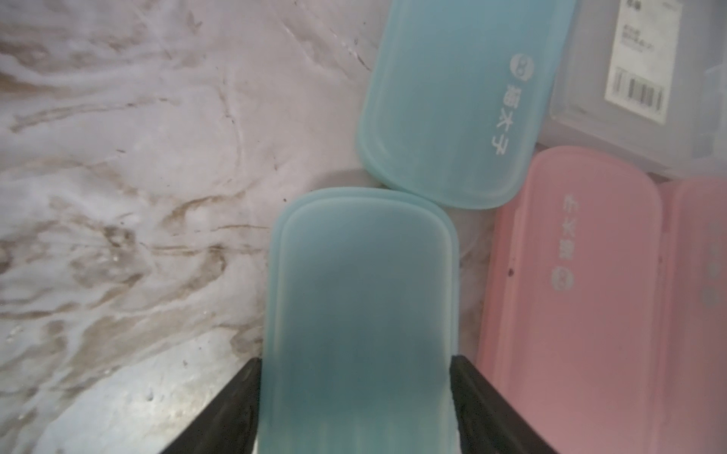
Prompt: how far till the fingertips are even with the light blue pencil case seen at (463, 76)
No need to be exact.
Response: For the fingertips to be even with the light blue pencil case seen at (463, 76), the arm must advance 52 millimetres.

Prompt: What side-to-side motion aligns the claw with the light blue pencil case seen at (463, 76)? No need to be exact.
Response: The left/right gap between the gripper fingers and the light blue pencil case seen at (463, 76) measures 40 millimetres right.

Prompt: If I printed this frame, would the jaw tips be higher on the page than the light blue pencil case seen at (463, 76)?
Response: No.

